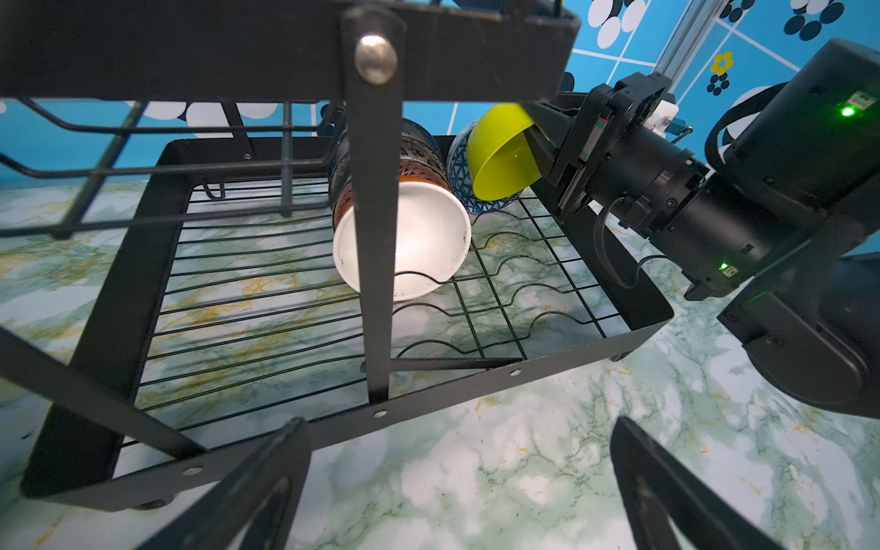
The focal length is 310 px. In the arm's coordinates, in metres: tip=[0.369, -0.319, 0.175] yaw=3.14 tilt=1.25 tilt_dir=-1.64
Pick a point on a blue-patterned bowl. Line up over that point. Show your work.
Blue-patterned bowl: at (457, 167)
Where the gripper would land: (410, 513)
Gap right in the image ≈ 0.019 m
Gap up in the image ≈ 0.276 m
Image right, in the arm's axes = (cos(yaw), sin(yaw)) = (cos(3.14), sin(3.14)) = (-1.000, 0.002)
Image up, in the arm's axes = (-sin(yaw), cos(yaw)) = (-0.002, -1.000)
Move = gap right × image right + gap up × image up = 0.019 × (-1.000, 0.002) + 0.276 × (-0.002, -1.000) = (-0.020, -0.276) m
New position = tip + move = (0.369, -0.319) + (-0.020, -0.276) = (0.349, -0.595) m
Length of the move = √((-0.020)² + (-0.276)²) = 0.277 m
Lined up before moving (within 0.02 m)? 0.277 ≥ 0.02, so no
